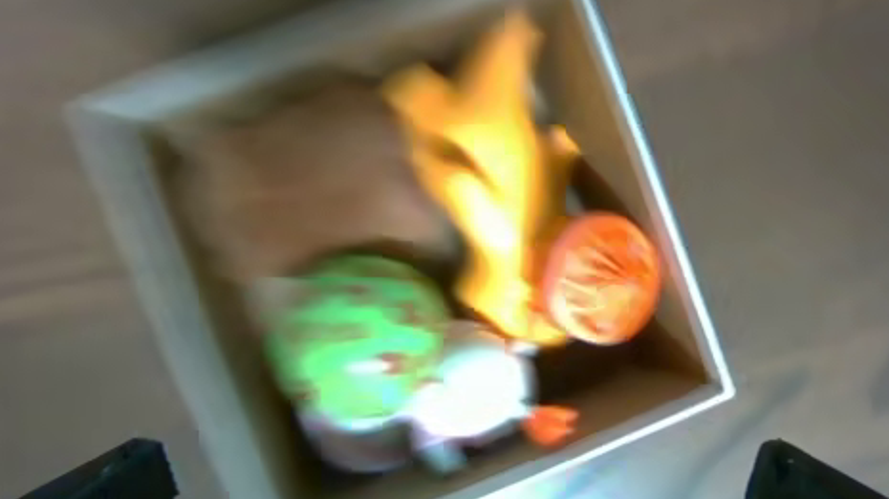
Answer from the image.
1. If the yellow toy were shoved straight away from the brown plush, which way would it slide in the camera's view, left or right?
right
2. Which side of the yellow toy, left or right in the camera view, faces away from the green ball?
right
